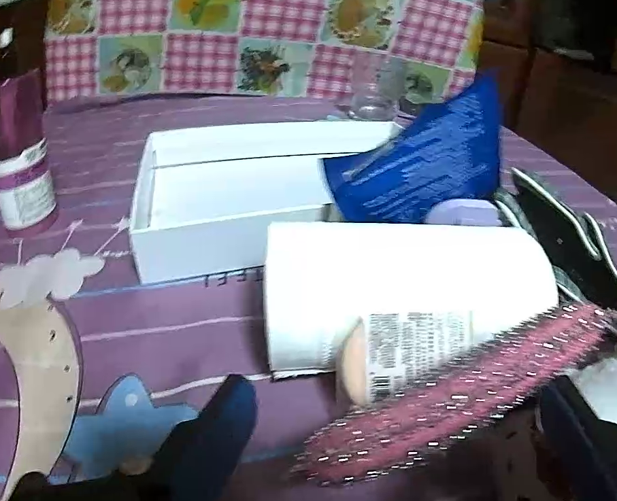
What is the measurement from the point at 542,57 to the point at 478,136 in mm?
663

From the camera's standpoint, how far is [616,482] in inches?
2.14

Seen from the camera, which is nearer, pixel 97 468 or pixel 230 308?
pixel 97 468

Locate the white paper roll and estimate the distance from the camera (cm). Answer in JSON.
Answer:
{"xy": [401, 280], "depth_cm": 18.1}

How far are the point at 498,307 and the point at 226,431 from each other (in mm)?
141

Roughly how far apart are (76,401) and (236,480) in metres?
0.094

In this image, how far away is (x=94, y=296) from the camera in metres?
0.246

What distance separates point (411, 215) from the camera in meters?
0.243

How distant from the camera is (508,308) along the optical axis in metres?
0.181

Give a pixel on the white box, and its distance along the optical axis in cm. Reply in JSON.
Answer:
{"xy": [224, 198], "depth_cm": 35.7}

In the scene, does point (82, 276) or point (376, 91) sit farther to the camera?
point (376, 91)

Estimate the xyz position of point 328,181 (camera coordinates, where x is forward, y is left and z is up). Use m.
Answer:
(0.212, -0.010, 0.035)

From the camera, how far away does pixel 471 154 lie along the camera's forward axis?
213 millimetres

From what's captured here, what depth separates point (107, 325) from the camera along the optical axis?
0.225 metres

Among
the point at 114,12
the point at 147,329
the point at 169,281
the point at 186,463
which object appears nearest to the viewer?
the point at 186,463

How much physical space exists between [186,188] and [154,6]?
411 millimetres

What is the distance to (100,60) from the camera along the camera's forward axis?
23.69 inches

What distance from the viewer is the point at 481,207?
0.754 feet

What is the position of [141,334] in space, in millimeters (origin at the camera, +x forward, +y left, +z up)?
(221, 97, -45)
